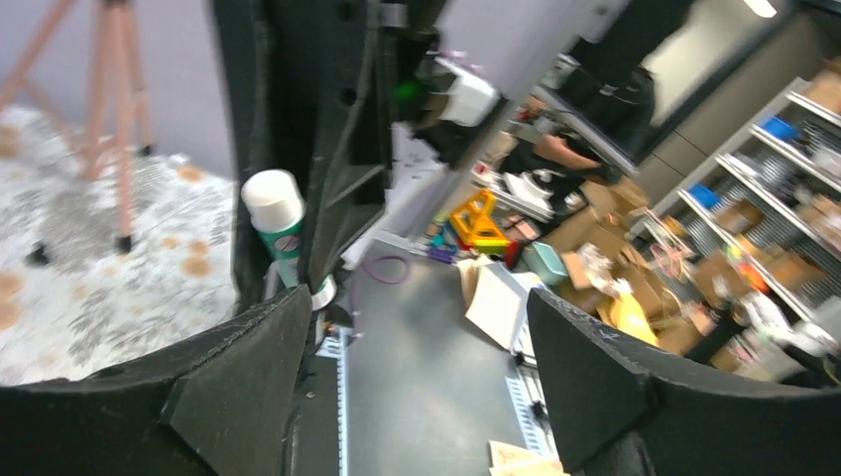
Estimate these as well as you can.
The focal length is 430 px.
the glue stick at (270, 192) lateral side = left
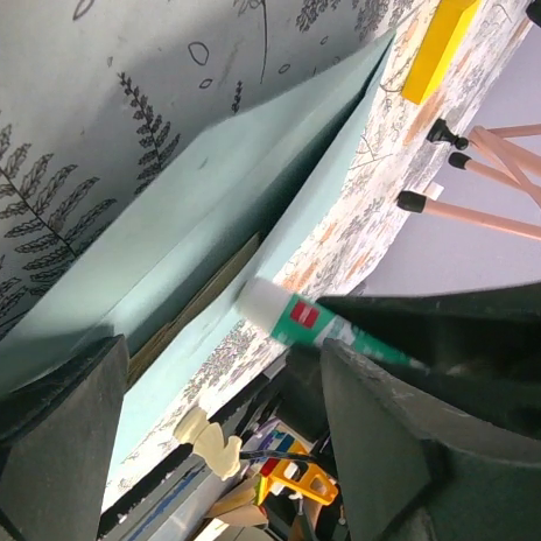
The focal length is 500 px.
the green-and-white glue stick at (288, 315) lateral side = right
